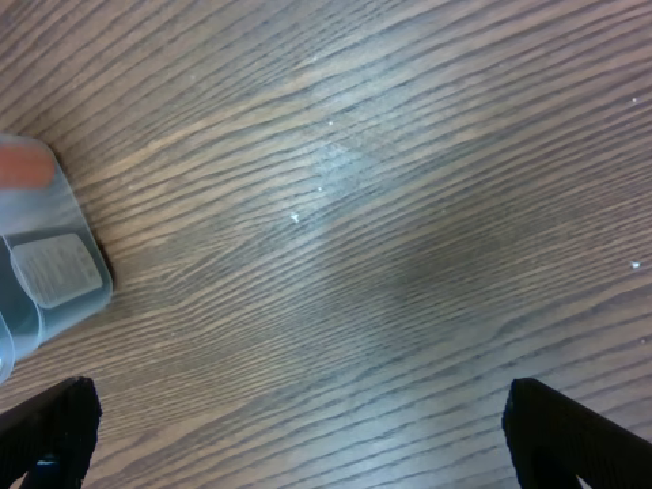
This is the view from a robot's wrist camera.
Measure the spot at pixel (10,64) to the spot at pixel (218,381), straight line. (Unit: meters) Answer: The straight-line distance between the spot at pixel (10,64) and the spot at pixel (218,381) is 0.230 meters.
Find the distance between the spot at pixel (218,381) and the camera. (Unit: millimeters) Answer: Measured from the camera, the spot at pixel (218,381) is 267 millimeters away.
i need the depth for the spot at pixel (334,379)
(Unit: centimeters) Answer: Looking through the camera, the spot at pixel (334,379) is about 25.5 centimeters away.
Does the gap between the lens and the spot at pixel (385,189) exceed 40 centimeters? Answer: No.
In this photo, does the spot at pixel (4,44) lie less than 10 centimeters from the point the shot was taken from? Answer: No.
